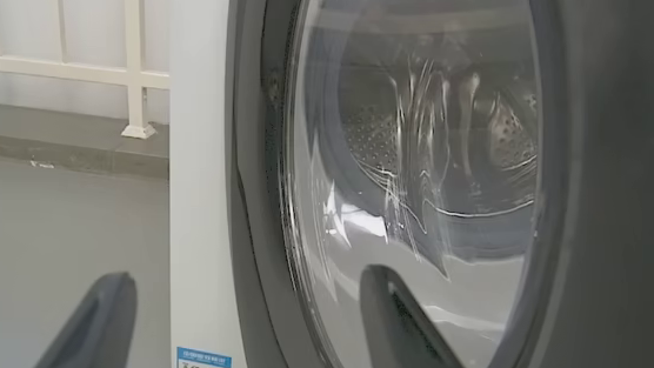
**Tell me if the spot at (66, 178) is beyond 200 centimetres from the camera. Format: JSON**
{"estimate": false}

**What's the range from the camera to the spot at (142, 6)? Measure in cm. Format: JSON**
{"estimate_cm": 120}

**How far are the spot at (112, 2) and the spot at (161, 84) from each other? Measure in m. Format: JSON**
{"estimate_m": 0.21}

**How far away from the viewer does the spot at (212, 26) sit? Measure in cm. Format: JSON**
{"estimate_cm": 48}

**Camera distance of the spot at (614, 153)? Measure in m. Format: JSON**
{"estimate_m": 0.13}

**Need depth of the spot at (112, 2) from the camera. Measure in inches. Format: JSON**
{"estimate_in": 49}

